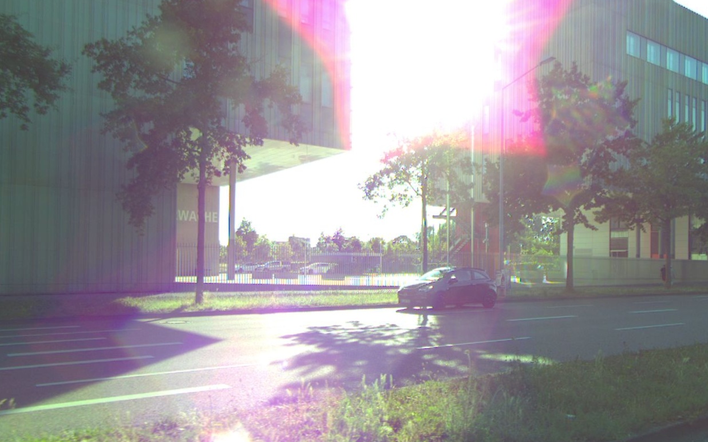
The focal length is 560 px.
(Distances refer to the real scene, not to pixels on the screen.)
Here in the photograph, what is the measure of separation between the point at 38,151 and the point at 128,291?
6310mm

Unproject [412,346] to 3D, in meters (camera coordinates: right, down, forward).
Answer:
(0.95, 1.99, 9.22)

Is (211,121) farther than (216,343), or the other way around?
(211,121)

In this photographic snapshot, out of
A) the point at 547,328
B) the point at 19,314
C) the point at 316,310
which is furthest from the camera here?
the point at 316,310

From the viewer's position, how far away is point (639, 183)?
3627 centimetres

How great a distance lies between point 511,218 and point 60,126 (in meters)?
20.6

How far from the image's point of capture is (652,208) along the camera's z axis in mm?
35459

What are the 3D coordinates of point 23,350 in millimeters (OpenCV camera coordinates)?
(-5242, 1972, 8591)

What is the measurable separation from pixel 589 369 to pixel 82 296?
17010mm

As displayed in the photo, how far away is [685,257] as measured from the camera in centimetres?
5141

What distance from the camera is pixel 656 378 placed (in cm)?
596

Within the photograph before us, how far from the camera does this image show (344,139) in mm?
30345

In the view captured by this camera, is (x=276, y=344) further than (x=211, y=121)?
No

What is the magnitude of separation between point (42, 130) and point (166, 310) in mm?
10637

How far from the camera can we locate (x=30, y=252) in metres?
21.2

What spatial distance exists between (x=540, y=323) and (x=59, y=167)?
1881cm

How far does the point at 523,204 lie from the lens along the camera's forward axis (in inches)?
1120

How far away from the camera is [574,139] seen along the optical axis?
2936 centimetres

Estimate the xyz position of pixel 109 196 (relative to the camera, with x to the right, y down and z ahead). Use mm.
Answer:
(-10212, -962, 23058)

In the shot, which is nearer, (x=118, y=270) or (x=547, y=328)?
(x=547, y=328)

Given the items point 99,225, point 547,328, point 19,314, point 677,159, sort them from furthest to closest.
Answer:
point 677,159, point 99,225, point 19,314, point 547,328

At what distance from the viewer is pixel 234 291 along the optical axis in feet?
73.1

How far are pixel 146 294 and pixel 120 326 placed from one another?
7.35 metres
